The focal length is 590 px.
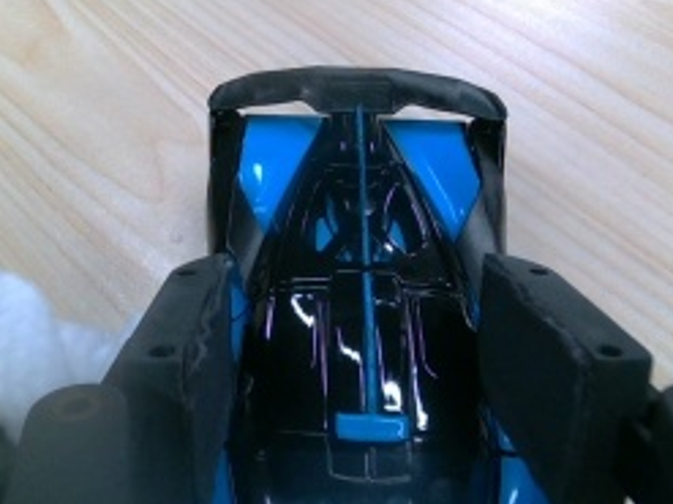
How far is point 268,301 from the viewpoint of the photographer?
9.5cm

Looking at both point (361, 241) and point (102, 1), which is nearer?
point (361, 241)

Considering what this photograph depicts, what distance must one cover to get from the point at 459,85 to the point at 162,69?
107 millimetres

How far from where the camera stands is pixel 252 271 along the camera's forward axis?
0.333 feet

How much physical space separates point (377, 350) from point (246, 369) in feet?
0.07

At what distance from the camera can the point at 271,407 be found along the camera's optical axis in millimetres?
85

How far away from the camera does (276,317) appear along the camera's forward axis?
92 mm

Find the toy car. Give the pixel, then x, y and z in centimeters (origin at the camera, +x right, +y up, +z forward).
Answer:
[369, 350], at (0.5, -1.5, 8.8)

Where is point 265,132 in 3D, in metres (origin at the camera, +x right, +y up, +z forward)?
(-0.015, 0.025, 0.125)

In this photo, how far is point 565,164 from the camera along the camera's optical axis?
174 mm

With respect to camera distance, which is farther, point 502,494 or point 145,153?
point 145,153

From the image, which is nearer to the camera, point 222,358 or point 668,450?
point 668,450

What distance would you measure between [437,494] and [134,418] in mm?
42

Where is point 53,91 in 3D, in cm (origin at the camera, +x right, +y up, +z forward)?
(-9.1, 5.1, 18.5)

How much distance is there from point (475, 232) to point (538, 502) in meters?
0.05

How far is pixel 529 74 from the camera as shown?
0.645 feet

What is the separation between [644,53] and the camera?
20.5 cm

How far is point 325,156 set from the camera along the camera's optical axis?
0.12 m
